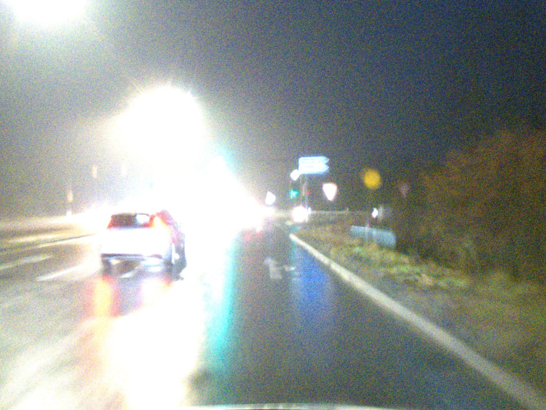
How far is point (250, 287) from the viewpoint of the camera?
10.5m

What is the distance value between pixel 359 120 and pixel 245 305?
41.0 metres

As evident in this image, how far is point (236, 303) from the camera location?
8794 mm

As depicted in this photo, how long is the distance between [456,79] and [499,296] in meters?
31.1

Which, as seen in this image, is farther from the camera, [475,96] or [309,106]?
[309,106]

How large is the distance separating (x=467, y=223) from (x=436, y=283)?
6.45 meters

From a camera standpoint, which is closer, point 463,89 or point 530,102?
point 530,102

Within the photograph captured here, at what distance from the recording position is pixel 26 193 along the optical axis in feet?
236

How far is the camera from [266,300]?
8.96 metres

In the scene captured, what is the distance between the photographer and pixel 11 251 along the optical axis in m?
17.9

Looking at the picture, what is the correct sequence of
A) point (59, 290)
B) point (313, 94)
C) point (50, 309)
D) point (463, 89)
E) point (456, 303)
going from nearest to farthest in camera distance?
point (456, 303)
point (50, 309)
point (59, 290)
point (463, 89)
point (313, 94)

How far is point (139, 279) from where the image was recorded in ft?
39.8

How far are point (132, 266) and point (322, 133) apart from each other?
37.6 m

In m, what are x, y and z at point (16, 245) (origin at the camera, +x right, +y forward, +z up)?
(-8.84, 18.85, -1.32)

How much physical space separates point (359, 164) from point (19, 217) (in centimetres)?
4329

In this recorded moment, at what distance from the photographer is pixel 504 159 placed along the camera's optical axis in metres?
12.9

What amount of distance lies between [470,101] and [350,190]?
59.0 ft

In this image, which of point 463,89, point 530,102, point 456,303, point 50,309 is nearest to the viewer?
point 456,303

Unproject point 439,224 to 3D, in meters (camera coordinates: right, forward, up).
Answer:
(4.60, 15.33, -0.52)

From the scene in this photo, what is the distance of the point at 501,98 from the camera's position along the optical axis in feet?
109

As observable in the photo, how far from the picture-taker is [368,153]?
48.3 metres

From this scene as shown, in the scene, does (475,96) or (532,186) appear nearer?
(532,186)

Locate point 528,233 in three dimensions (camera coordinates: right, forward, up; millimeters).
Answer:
(6103, 13276, -648)
